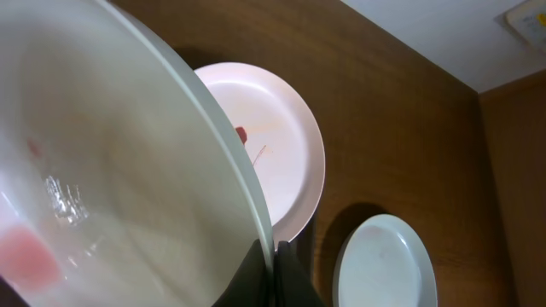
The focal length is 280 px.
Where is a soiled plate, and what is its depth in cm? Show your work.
Pixel: (264, 107)
Endpoints: (240, 63), (311, 215)
Apparent size = sqrt((311 - 240)**2 + (215 - 63)**2) = 168 px
Real size ~ 17.0 cm
Distance = focal length * real size / apparent size = 280 * 17.0 / 168 = 28.3 cm
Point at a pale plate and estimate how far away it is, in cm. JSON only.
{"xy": [384, 273], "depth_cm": 36.5}
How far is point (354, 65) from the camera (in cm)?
46.0
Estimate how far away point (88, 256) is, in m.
0.14
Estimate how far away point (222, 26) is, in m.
0.34
